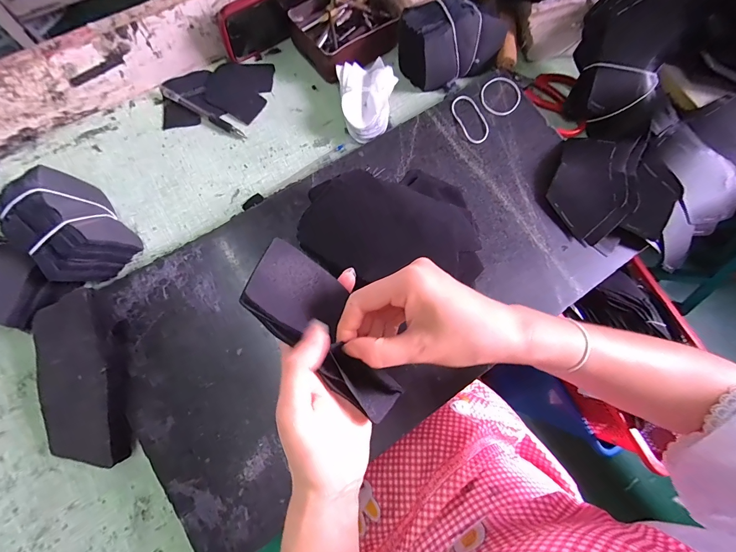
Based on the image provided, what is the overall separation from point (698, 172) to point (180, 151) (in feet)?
2.201

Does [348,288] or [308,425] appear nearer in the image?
[308,425]

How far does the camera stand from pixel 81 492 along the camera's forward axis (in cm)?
32.2

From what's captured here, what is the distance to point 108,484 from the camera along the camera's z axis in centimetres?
32.3

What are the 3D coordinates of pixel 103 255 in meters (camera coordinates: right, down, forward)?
(-0.270, -0.021, 0.338)

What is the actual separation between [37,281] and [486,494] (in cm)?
48.9

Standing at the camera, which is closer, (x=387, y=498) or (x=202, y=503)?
(x=202, y=503)

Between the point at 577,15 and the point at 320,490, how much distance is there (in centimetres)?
62.1

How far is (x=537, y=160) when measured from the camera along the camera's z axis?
42.5 centimetres

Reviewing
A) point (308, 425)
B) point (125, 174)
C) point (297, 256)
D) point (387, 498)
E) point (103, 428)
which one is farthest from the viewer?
point (125, 174)

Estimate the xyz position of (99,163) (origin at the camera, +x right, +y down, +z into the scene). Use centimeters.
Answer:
(-33.3, -14.0, 41.1)

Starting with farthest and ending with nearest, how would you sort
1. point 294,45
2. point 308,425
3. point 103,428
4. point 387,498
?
point 294,45 > point 387,498 > point 103,428 > point 308,425

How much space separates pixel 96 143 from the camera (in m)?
0.418

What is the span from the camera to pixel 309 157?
432 millimetres

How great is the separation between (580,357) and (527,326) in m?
0.043

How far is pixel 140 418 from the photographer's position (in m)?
0.319

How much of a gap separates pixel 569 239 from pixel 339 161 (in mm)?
294

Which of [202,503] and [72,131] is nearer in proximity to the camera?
[202,503]

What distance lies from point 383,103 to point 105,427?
17.98 inches

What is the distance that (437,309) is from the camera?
8.53 inches

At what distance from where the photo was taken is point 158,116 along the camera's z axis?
43.4 centimetres

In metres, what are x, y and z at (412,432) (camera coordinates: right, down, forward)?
(0.053, 0.186, 0.394)

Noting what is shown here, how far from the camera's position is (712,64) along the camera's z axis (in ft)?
1.518
